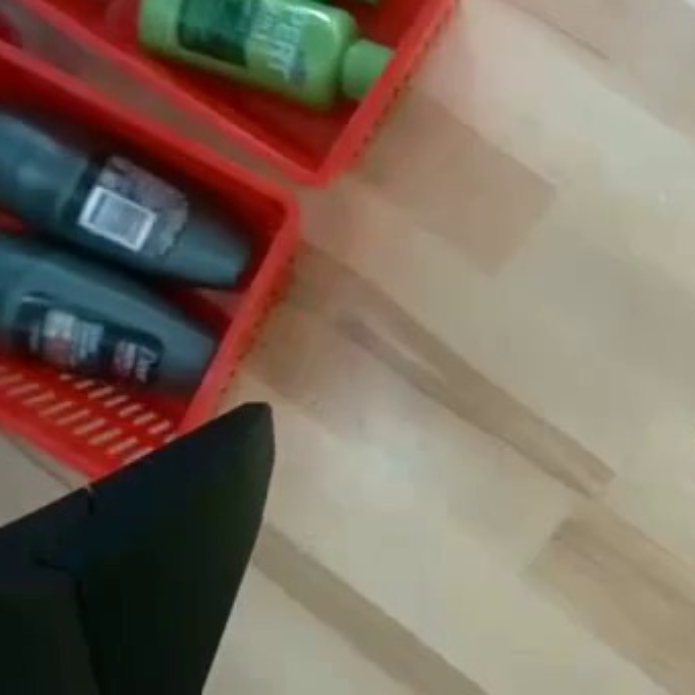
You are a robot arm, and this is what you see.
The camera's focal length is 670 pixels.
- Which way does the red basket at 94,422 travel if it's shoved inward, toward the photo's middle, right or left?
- right
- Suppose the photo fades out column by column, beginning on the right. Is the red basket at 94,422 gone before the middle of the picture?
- no
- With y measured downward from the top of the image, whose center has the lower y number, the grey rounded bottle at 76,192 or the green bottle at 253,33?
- the green bottle
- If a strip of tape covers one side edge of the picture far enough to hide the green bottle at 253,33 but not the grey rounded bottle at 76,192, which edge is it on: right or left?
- right
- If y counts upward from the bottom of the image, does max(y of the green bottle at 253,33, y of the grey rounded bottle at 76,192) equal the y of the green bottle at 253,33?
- yes
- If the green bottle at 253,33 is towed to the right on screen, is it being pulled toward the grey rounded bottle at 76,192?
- no
